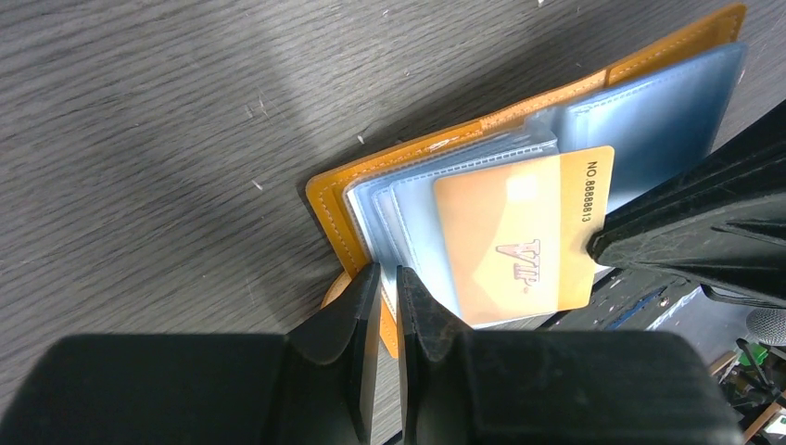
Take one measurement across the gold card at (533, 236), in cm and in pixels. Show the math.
Physical size: about 5.4 cm
Edge pixels: (448, 253), (602, 224)
Size in the image = sqrt((602 - 448)^2 + (253 - 224)^2) = 157 px
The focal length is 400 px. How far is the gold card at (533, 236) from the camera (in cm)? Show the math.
Distance from the camera = focal length * physical size / size in the image = 400 * 5.4 / 157 = 13.8 cm
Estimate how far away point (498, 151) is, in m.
0.12
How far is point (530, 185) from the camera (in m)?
0.12
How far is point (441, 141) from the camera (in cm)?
12.1
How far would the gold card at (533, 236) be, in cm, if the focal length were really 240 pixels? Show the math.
Distance from the camera = focal length * physical size / size in the image = 240 * 5.4 / 157 = 8.3 cm
